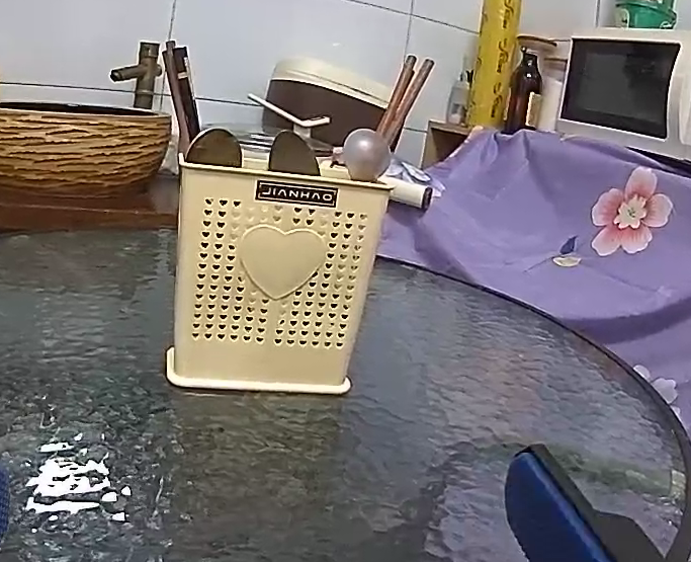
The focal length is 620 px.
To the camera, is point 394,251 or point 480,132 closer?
point 394,251

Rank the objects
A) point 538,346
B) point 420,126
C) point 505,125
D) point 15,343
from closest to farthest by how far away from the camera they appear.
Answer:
point 15,343 → point 538,346 → point 505,125 → point 420,126

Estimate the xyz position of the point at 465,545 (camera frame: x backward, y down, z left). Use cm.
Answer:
(-31.1, 14.2, -6.8)

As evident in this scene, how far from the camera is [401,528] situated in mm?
319

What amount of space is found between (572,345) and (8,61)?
1.256 m

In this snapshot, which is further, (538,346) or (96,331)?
(538,346)

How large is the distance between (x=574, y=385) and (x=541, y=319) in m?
0.192

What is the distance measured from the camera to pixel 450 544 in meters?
0.310

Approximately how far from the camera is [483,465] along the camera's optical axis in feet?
1.301

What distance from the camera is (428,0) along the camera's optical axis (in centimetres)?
152.0

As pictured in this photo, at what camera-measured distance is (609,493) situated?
379 mm

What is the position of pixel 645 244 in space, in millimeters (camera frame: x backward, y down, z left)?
(-932, -58, -494)

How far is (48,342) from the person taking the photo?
0.449 meters

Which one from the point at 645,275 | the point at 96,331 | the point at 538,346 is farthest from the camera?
the point at 645,275

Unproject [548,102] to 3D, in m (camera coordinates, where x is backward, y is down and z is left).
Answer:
(-1.329, -0.400, -0.473)

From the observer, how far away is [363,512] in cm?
32.8

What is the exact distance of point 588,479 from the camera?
396 millimetres

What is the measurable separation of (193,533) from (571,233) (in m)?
0.956

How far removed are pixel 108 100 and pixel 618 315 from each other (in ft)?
3.727

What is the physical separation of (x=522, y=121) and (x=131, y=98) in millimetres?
894

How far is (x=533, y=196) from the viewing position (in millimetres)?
1191

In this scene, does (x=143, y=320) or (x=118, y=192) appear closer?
(x=143, y=320)

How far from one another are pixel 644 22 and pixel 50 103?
128.4 cm
